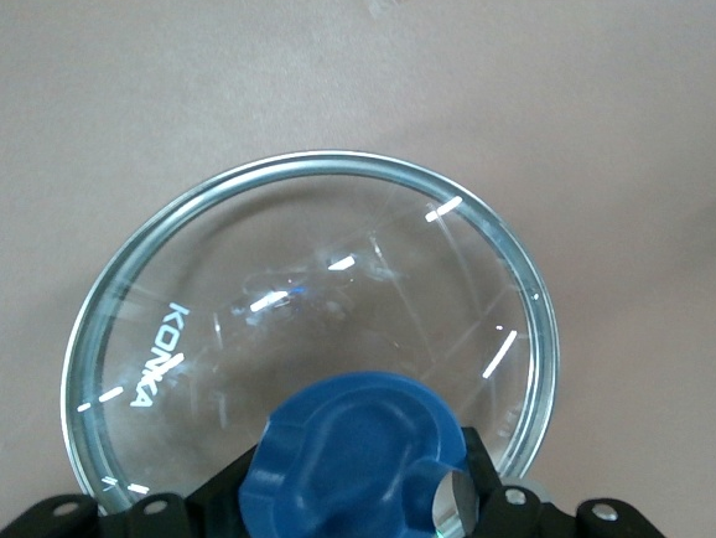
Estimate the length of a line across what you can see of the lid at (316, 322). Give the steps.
Real size ≈ 17.5 cm
Edge pixels: (69, 344), (549, 302)
Size in pixels = √((549 - 69)² + (344 - 302)²) = 482 px
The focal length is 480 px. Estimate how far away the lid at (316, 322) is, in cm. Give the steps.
Depth = focal length · real size / size in pixels = 480 · 17.5 / 482 = 17.4 cm
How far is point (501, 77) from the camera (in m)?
0.22
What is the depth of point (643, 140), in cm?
23.8
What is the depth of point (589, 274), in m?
0.24
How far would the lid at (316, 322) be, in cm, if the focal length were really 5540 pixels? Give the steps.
Depth = focal length · real size / size in pixels = 5540 · 17.5 / 482 = 201.1 cm
